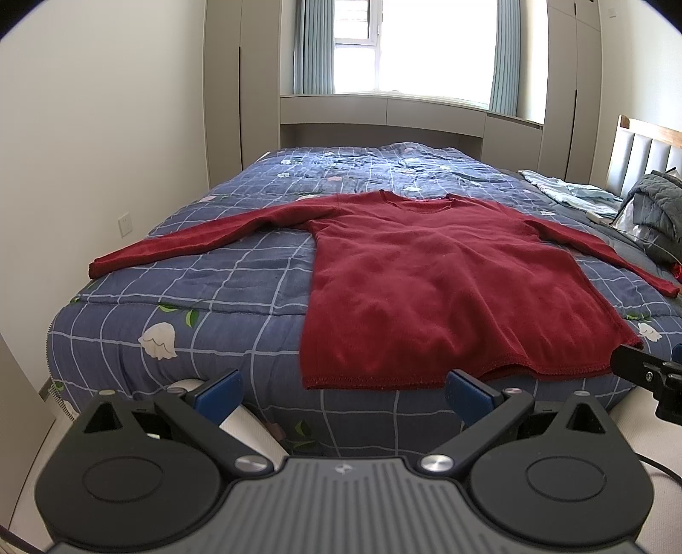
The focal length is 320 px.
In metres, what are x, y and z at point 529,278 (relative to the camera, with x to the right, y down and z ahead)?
(0.229, -0.021, 0.347)

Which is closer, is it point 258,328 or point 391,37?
point 258,328

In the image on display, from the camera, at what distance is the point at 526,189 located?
86.2cm

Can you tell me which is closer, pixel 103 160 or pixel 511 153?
pixel 103 160

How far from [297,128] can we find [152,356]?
2156 millimetres

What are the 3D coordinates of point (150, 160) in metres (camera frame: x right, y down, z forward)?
(-1.028, -0.713, 1.325)

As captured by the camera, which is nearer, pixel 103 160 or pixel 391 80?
pixel 103 160

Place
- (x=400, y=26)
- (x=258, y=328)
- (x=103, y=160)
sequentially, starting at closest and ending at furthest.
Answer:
(x=258, y=328) → (x=103, y=160) → (x=400, y=26)

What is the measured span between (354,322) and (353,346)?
0.027 m

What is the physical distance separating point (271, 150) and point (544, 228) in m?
1.884

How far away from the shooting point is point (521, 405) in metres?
0.082

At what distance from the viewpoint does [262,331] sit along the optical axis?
295 millimetres

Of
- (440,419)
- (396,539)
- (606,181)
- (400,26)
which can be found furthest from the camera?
(400,26)

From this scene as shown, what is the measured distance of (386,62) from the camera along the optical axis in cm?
206.6

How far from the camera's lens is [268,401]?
0.267 meters

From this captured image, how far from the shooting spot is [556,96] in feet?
5.092

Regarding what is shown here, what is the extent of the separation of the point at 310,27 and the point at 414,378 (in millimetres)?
2633

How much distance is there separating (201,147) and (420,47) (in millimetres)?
1903

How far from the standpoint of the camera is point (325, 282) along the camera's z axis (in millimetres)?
350

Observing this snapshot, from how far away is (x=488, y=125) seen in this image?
1764 mm

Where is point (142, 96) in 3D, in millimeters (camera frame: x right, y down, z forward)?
(-1029, -1005, 1116)

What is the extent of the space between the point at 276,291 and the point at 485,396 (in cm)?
27.9

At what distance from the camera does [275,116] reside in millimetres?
1814
